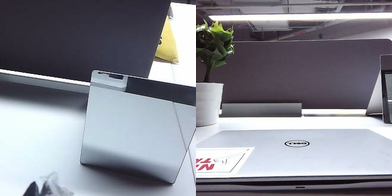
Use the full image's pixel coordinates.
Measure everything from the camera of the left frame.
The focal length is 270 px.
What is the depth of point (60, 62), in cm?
75.8
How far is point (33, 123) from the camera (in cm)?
68.0
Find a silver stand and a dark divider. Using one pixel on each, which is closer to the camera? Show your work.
Silver stand: at (139, 126), depth ≈ 50.8 cm
Dark divider: at (21, 14), depth ≈ 68.6 cm
Comparison: 50.8 < 68.6
Closer: silver stand
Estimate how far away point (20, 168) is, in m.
0.579
